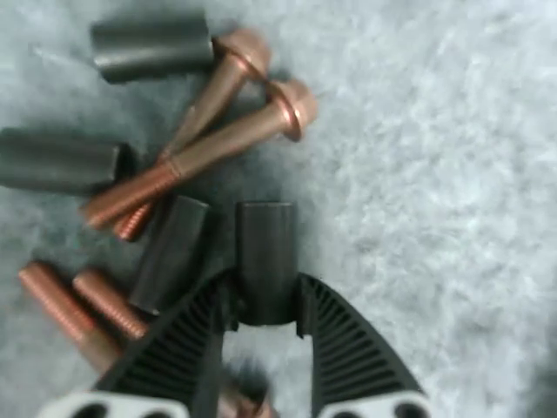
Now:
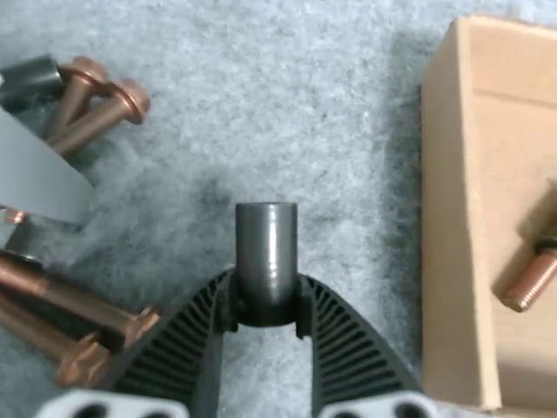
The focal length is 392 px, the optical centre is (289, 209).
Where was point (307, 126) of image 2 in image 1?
[499, 196]
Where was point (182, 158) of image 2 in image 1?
[332, 199]
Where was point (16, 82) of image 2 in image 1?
[155, 46]
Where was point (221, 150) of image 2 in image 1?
[383, 201]
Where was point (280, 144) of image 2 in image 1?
[458, 212]
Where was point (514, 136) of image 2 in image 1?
out of view
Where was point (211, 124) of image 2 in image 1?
[380, 160]
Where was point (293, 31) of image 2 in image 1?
[521, 44]
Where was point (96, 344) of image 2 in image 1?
out of view
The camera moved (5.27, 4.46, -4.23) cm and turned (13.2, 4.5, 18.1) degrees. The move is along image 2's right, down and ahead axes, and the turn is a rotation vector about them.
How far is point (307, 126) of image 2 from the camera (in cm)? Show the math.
Match in image 1: (499, 196)
Lens distortion: small
Without the rotation = (499, 196) rotated by (-13.2, -4.5, -18.1) degrees = (461, 226)
Shift in x = 461 - 307 = 154 px
Pixels from centre = 461 - 289 = 172 px
Depth = (focal length × move right - pixels from centre × move ahead) / shift = (392 × 5.27 - 172 × (-4.23)) / 154 = (2065.84 - (-727.56)) / 154 = 2793.4 / 154 = 18.1 cm
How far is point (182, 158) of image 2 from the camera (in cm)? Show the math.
Match in image 1: (332, 199)
Lens distortion: small
Without the rotation = (332, 199) rotated by (-13.2, -4.5, -18.1) degrees = (311, 280)
Shift in x = 311 - 182 = 129 px
Pixels from centre = 311 - 289 = 22 px
Depth = (focal length × move right - pixels from centre × move ahead) / shift = (392 × 5.27 - 22 × (-4.23)) / 129 = (2065.84 - (-93.06)) / 129 = 2158.9 / 129 = 16.7 cm
